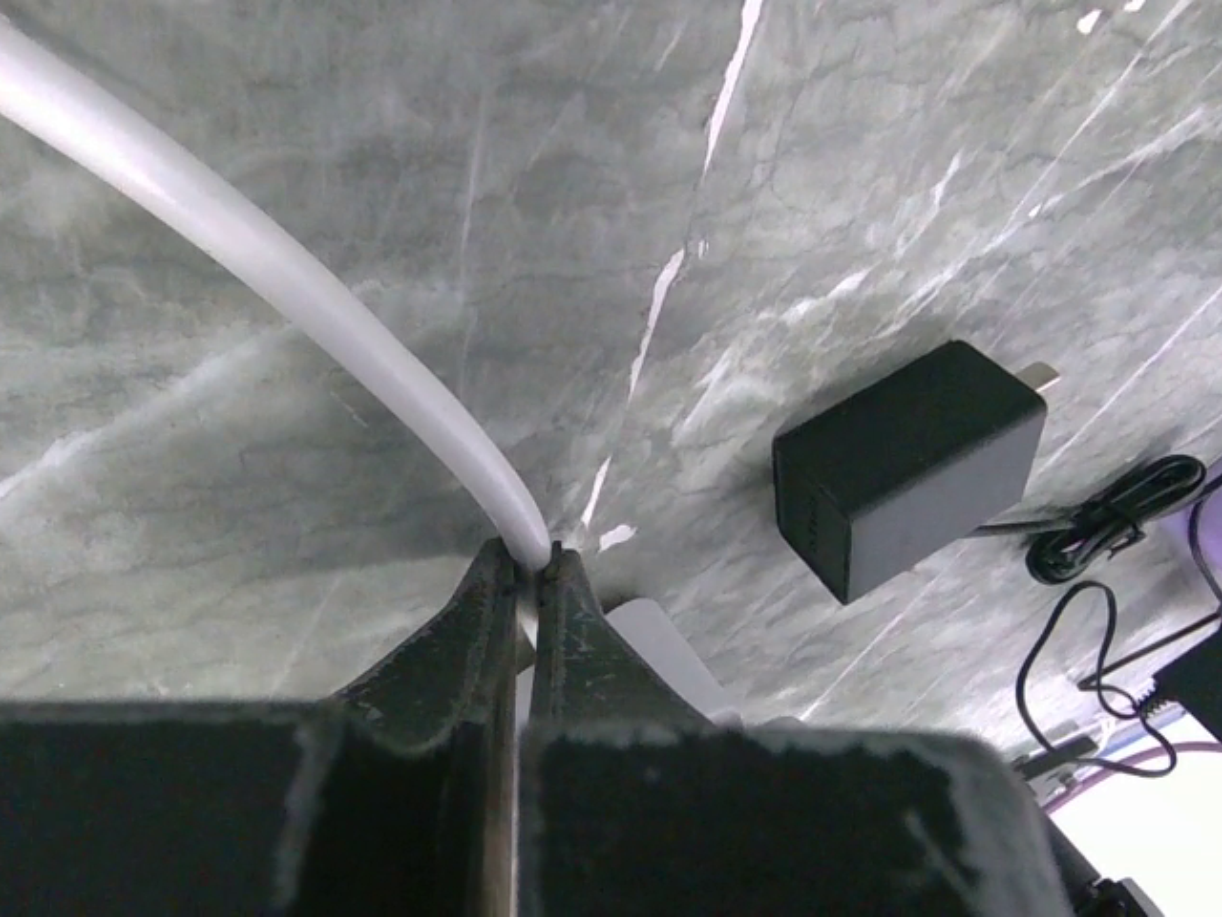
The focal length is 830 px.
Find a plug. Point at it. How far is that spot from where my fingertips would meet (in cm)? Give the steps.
Where the fingertips would meet: pixel (538, 560), depth ≈ 14.9 cm
Plug: pixel (904, 467), depth ≈ 15.7 cm
Forward = object depth - fingertip depth = 15.7 - 14.9 = 0.8 cm
Right of the fingertips ≈ 6.9 cm
Down from the fingertips ≈ -1.7 cm
Distance = sqrt(forward^2 + right^2 + down^2) = sqrt(0.8^2 + 6.9^2 + (-1.7)^2) = 7.2 cm
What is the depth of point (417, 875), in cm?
5.4
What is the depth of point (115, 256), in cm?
9.2
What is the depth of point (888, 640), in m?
0.27
